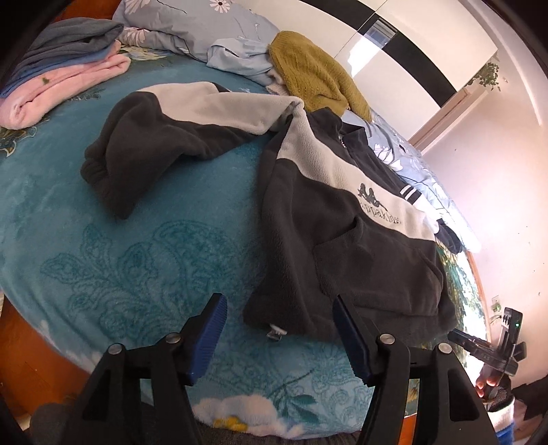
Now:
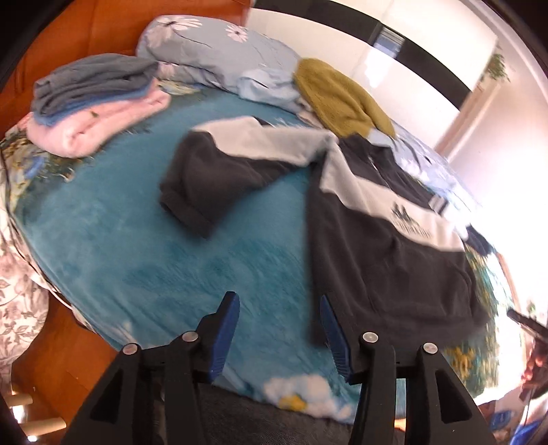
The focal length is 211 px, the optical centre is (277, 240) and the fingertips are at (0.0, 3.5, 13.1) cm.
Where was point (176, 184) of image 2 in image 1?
[99, 152]
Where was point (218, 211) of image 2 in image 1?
[139, 184]
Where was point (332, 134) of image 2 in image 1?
[300, 100]
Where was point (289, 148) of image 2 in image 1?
[247, 114]
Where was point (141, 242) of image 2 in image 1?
[61, 224]
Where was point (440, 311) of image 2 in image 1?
[406, 305]
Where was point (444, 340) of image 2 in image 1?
[404, 336]
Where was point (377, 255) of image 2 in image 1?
[335, 231]
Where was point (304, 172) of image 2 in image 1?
[261, 143]
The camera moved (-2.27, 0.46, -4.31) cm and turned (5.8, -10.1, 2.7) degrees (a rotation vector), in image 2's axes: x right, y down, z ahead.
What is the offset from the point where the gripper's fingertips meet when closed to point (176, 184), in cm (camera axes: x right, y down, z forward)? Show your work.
In image 1: (99, 152)
Lens distortion: too large to triangulate
Estimated depth ≈ 17.9 cm
Right of the camera ≈ -9.6 cm
Down from the camera ≈ -5.3 cm
From the fingertips = (right, down, depth) − fingertips = (-9.6, -5.3, 17.9) − (0.0, 3.5, 13.1) = (-9.6, -8.8, 4.8) cm
Between the fingers? no
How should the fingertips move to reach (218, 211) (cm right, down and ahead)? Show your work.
In image 1: (139, 184)
Lens distortion: too large to triangulate
Estimated depth ≈ 18.1 cm
Right of the camera ≈ -5.2 cm
Down from the camera ≈ -2.6 cm
From the fingertips = (right, down, depth) − fingertips = (-5.2, -2.6, 18.1) − (0.0, 3.5, 13.1) = (-5.2, -6.1, 5.0) cm
Between the fingers? no
